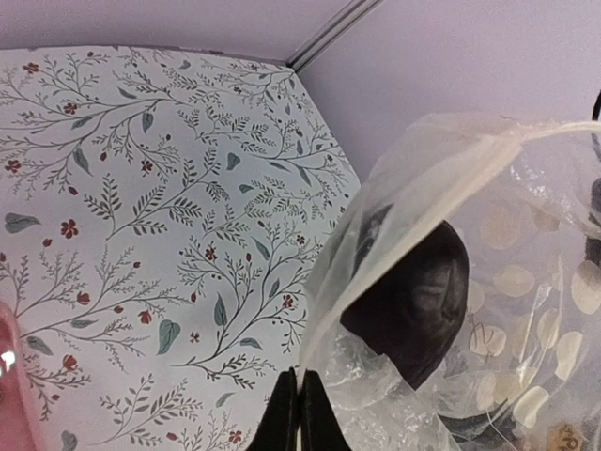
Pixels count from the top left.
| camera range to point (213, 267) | 312 millimetres |
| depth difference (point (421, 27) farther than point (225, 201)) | 139 millimetres |
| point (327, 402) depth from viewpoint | 73 millimetres |
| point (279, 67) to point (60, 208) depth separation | 357 millimetres |
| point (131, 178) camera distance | 285 millimetres |
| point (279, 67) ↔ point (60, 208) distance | 490 millimetres |
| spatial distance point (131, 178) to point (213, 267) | 121 millimetres |
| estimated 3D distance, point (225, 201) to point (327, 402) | 306 millimetres |
